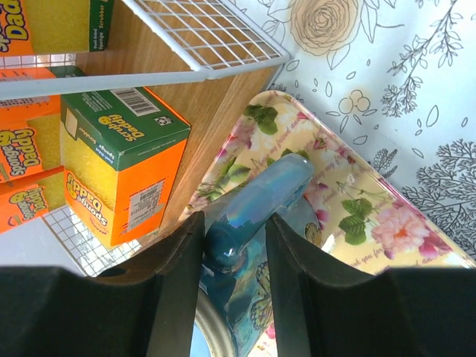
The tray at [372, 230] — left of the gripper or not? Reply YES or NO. NO
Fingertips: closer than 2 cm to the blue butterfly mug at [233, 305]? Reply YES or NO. NO
